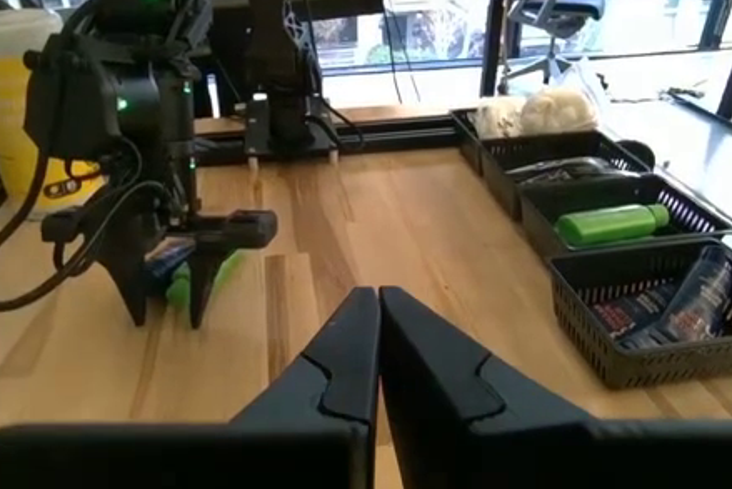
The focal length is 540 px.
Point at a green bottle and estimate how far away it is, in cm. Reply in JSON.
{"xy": [607, 224], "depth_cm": 48.7}
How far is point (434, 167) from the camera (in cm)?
70.1
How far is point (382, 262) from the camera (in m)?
0.528
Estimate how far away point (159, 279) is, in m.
0.485
